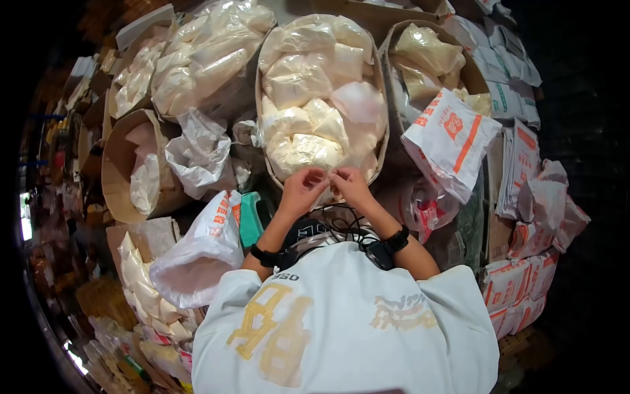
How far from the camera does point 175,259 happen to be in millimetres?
550

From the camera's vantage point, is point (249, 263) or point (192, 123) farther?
point (192, 123)

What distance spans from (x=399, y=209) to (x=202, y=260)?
1.06 meters

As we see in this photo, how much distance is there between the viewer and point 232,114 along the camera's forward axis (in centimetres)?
94.3

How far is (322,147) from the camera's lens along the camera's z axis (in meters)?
0.72

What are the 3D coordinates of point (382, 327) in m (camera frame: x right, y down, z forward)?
(0.083, 0.166, 0.214)

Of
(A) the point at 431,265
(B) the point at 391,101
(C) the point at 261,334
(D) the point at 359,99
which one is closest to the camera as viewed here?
(C) the point at 261,334

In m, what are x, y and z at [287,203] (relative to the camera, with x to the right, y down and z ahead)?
(-0.062, 0.013, 0.458)

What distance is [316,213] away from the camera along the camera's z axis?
96.6 centimetres

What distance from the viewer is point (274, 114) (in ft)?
2.40

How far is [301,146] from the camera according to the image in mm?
735

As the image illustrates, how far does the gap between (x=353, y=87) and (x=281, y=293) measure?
2.426 feet

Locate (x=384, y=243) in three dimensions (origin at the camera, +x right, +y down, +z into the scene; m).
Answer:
(0.156, 0.105, 0.436)

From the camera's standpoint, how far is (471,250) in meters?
1.41

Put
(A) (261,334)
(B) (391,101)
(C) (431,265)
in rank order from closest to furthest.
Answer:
(A) (261,334) < (C) (431,265) < (B) (391,101)

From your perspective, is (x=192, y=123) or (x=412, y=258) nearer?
(x=412, y=258)

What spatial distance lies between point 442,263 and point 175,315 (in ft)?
5.75

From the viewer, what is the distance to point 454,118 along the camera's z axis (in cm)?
72.1

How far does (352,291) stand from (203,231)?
607mm

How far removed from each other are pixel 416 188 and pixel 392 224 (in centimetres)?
55.8

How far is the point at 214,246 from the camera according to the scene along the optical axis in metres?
0.61

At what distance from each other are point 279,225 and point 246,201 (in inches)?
27.36

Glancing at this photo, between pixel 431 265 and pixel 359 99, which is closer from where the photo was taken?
pixel 431 265
